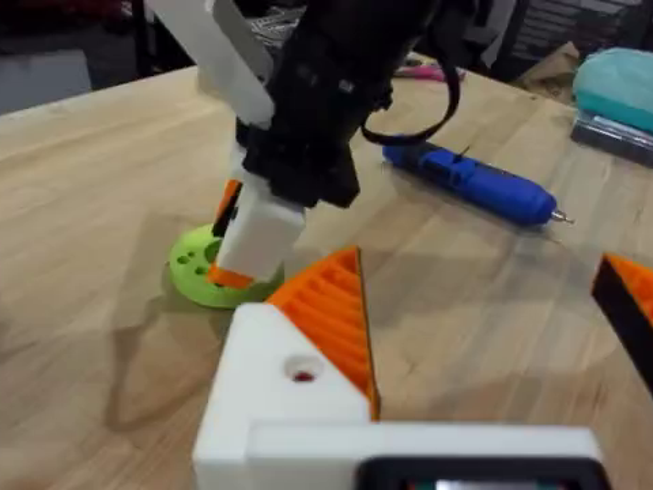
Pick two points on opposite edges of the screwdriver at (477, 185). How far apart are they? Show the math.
Actual span ≈ 4.3 cm
Edge pixels: (471, 201), (487, 165)
Apparent span = √((487 − 471)² + (201 − 165)²) = 39 px
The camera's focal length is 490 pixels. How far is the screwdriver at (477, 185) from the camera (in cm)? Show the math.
Depth = focal length × actual span / apparent span = 490 × 4.3 / 39 = 54.0 cm
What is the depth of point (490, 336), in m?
0.401
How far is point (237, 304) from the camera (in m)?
0.371
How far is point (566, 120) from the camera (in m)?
0.830
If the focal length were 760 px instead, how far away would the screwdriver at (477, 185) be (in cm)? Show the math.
Depth = focal length × actual span / apparent span = 760 × 4.3 / 39 = 83.8 cm
